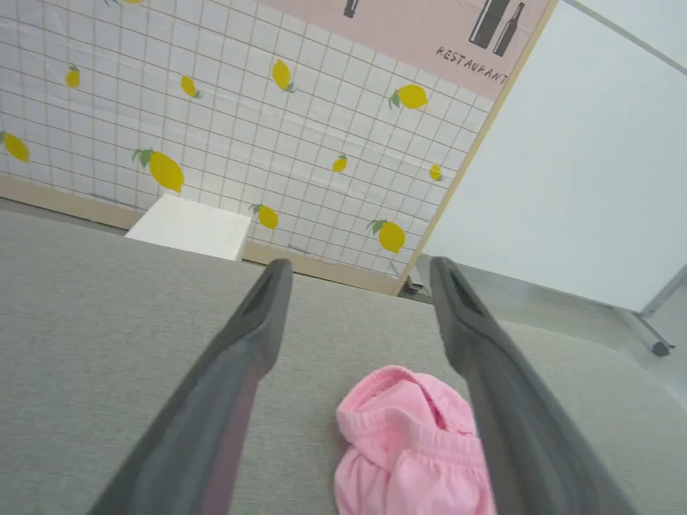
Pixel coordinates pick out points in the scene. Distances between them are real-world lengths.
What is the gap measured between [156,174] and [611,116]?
116.9 cm

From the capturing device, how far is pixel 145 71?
2.170ft

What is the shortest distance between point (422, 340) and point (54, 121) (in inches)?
33.03

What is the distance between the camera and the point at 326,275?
961 millimetres

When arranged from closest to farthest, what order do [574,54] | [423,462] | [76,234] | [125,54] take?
1. [423,462]
2. [76,234]
3. [125,54]
4. [574,54]

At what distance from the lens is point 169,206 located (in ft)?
2.586

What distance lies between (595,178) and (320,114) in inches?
33.54

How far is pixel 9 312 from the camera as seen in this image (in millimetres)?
264

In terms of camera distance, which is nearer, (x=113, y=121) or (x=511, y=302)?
(x=113, y=121)

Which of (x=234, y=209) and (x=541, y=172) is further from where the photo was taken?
(x=541, y=172)

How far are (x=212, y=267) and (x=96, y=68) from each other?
1.854 ft

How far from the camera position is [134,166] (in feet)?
2.528

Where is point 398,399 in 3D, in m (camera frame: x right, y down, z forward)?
(0.041, 0.106, 0.268)

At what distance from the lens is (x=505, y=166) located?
0.985m

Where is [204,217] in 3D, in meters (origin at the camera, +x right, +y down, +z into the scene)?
(-0.314, -0.091, 0.795)

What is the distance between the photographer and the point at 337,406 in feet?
0.966

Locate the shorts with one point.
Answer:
(412,443)

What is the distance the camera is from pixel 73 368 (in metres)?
0.247
